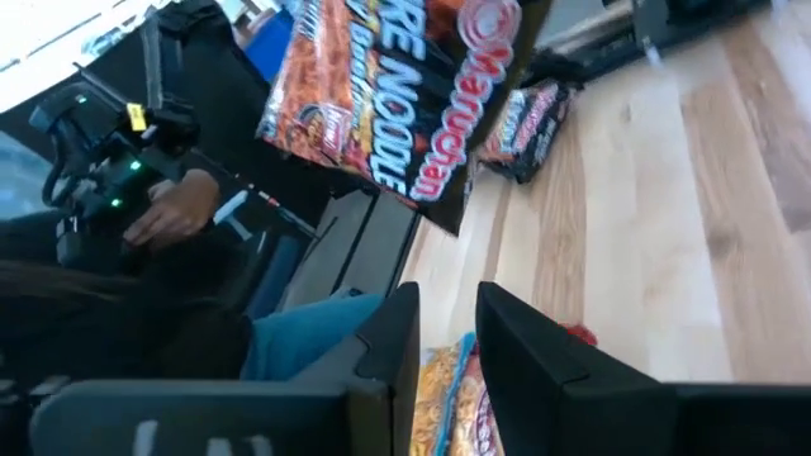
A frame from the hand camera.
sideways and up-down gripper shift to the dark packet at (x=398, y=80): Left 1.6 centimetres; up 5.5 centimetres.
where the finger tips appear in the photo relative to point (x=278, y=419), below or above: Above.
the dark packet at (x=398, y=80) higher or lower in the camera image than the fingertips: Higher.
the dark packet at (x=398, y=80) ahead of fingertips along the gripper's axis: 9.2 centimetres.
